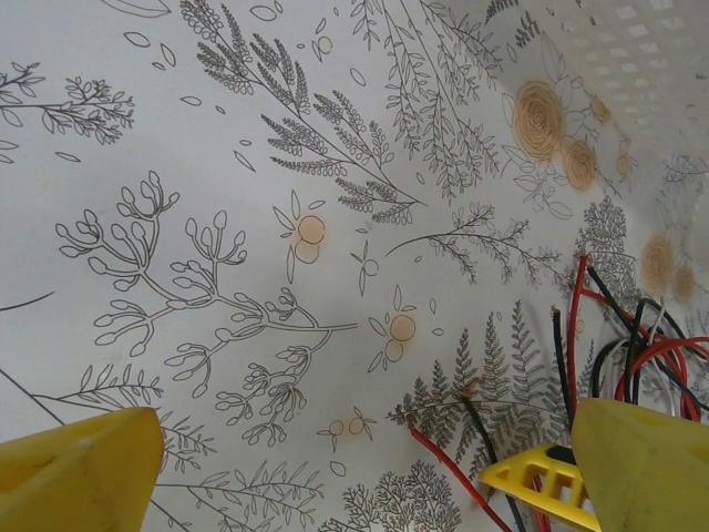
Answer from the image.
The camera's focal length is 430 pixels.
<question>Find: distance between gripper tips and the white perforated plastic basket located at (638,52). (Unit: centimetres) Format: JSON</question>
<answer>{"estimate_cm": 19.5}</answer>
